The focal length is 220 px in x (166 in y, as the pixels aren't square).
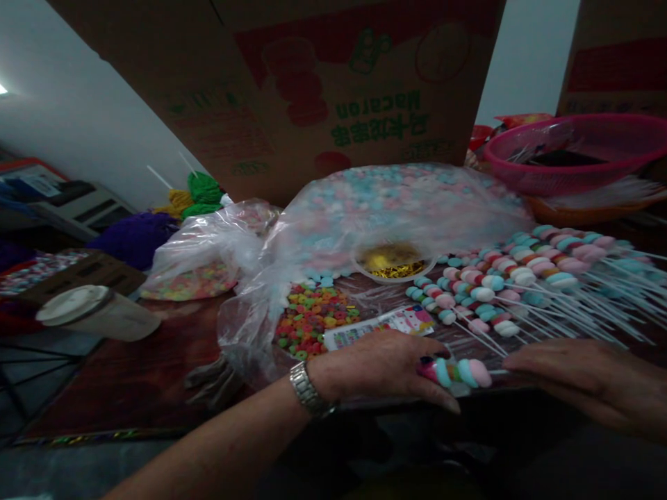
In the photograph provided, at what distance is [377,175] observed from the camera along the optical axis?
0.529 metres

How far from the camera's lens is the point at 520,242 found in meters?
0.322

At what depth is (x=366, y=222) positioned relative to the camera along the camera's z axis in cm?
50.5

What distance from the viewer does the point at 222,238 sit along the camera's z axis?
0.469 metres

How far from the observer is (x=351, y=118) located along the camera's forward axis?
1.665 ft

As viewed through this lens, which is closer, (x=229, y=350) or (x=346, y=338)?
(x=229, y=350)

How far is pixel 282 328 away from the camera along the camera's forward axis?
1.286 ft

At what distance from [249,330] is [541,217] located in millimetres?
629

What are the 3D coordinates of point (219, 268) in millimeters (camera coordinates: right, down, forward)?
(-262, 56, 550)

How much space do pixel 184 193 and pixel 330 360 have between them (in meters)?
2.189

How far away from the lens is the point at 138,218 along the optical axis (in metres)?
1.911

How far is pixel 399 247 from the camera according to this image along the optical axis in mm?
438

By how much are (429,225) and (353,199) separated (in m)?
0.191

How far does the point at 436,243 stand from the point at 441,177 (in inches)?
8.51

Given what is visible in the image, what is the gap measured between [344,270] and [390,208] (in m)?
0.218

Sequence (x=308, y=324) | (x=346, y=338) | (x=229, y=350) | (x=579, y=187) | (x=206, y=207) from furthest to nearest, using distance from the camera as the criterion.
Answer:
(x=206, y=207)
(x=579, y=187)
(x=308, y=324)
(x=346, y=338)
(x=229, y=350)

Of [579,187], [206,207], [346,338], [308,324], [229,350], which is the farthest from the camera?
[206,207]

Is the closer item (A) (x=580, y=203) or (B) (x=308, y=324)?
(B) (x=308, y=324)

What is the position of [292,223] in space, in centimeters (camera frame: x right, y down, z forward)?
(-8.9, -7.8, 50.9)

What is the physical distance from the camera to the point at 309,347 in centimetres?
35.0

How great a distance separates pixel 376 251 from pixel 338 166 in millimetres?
359

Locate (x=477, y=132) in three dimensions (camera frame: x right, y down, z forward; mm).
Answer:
(658, -712, 955)

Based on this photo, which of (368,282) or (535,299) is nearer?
(535,299)
